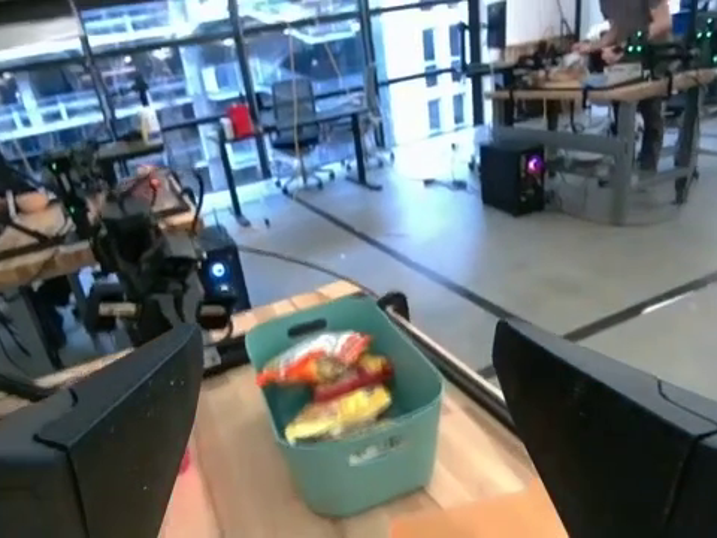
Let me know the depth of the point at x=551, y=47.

Roughly 3.96 m

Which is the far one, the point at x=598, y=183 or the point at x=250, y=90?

The point at x=250, y=90

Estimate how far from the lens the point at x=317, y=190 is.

Roughly 5.14 m

